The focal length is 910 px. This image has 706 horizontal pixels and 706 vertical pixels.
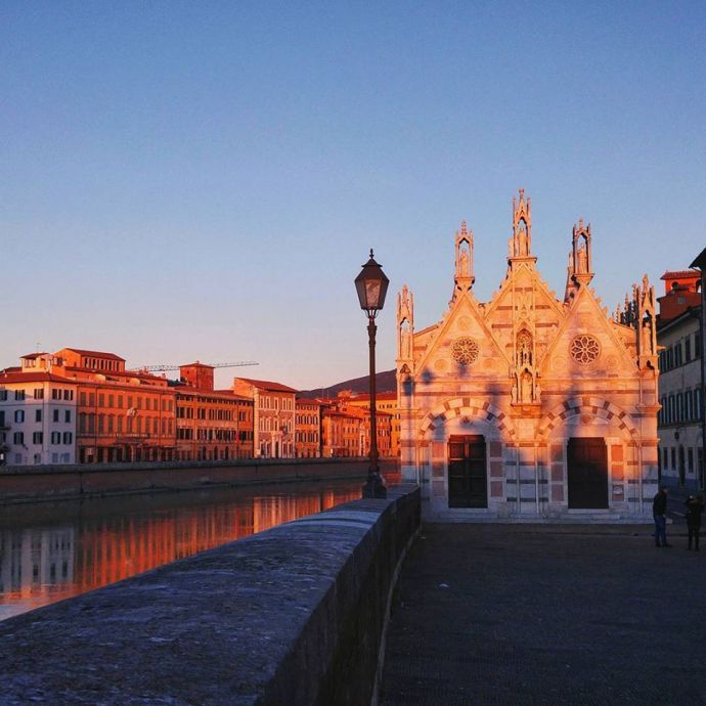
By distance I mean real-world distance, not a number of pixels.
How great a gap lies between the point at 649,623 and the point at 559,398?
59.0ft

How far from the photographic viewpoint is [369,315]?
640 inches

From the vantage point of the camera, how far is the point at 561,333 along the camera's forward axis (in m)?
28.8

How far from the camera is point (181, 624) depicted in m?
2.81

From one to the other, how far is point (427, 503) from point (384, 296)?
13.9 metres

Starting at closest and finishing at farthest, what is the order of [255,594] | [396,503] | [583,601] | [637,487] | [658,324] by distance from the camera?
[255,594], [583,601], [396,503], [637,487], [658,324]

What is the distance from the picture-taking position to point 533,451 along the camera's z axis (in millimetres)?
28406

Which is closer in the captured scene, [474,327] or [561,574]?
[561,574]

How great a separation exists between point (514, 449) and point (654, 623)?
58.1 feet

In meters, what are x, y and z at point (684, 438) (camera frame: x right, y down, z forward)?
(20.30, 5.24, 55.75)

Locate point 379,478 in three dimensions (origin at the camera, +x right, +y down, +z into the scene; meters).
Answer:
(0.46, 2.20, 15.92)

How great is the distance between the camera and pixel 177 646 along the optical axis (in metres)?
2.51

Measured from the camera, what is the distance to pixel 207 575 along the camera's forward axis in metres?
4.08

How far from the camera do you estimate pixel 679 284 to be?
63938 millimetres

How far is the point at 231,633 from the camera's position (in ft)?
8.82

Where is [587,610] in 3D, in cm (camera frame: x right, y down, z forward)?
(303, 332, 1173)

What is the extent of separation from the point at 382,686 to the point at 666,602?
20.2 feet

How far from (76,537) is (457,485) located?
22.2 meters

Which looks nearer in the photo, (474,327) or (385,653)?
(385,653)

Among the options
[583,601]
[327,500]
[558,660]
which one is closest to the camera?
[558,660]

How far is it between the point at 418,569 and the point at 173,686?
48.3ft

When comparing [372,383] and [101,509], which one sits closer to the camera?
[372,383]

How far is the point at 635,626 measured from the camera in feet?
34.7
